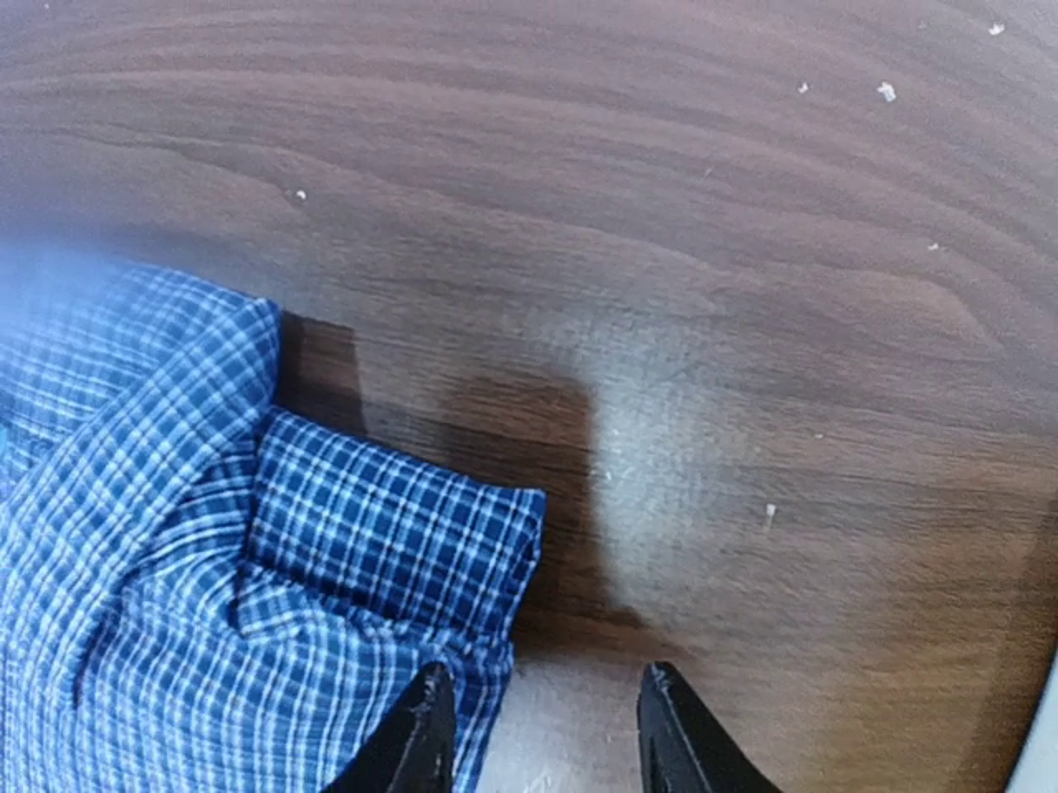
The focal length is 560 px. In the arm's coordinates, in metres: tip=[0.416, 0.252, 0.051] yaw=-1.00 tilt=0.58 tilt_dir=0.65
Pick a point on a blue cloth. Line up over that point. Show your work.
Blue cloth: pixel (233, 577)
Going straight down, the gripper lands at: (553, 644)
Offset right in the picture ≈ -0.071 m
Offset up in the picture ≈ 0.017 m
Picture right, in the arm's axes = (cos(yaw), sin(yaw)) = (cos(-1.00), sin(-1.00)) = (0.540, -0.841)
Picture up, in the arm's axes = (-sin(yaw), cos(yaw)) = (0.841, 0.540)
Move = offset right * picture right + offset up * picture up = -0.071 * (0.540, -0.841) + 0.017 * (0.841, 0.540) = (-0.024, 0.069) m
Target = tip + move = (0.416, 0.252) + (-0.024, 0.069) = (0.392, 0.321) m
Distance to move = sqrt((-0.024)^2 + 0.069^2) = 0.073 m
Already lined up (within 0.02 m)? 0.073 >= 0.02, so no
